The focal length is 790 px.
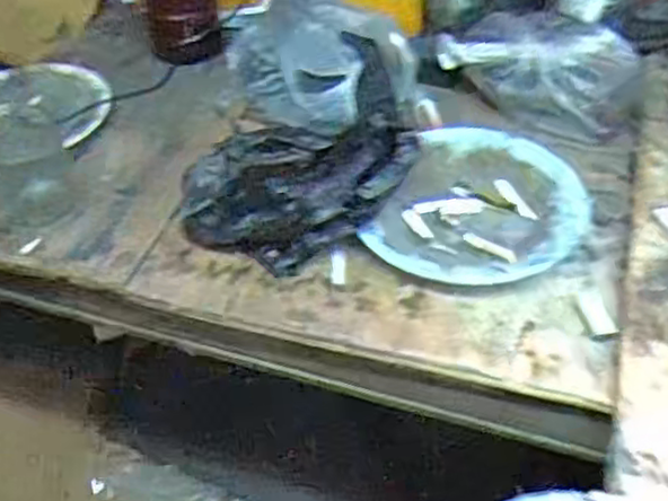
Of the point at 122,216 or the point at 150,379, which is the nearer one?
the point at 122,216

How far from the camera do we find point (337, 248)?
66.2 centimetres

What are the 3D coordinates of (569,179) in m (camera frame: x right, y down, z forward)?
(0.202, -0.060, 0.674)

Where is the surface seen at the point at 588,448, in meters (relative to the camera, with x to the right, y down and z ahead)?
(0.182, 0.142, 0.564)

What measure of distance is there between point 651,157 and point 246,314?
378 mm

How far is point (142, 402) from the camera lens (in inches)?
56.08

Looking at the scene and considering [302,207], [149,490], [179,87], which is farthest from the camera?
[149,490]

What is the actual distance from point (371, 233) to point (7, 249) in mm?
320

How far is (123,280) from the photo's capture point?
647mm

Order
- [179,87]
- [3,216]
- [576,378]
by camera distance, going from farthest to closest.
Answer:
[179,87]
[3,216]
[576,378]

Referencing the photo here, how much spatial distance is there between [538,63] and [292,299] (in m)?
0.314

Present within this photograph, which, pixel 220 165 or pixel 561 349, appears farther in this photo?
pixel 220 165

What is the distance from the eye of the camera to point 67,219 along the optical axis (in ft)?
2.274

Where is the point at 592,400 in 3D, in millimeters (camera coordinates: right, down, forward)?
(179, 103, 544)

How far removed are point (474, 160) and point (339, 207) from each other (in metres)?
0.156

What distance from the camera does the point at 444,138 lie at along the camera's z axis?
0.725 meters

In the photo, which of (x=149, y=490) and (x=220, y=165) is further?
(x=149, y=490)

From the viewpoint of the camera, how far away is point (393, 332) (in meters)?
0.595

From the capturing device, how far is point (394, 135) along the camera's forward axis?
0.642m

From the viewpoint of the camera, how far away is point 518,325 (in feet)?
1.969

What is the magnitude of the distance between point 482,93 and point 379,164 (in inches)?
7.04

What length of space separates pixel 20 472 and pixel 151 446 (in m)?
0.240

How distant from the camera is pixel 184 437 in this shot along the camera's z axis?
1367 mm
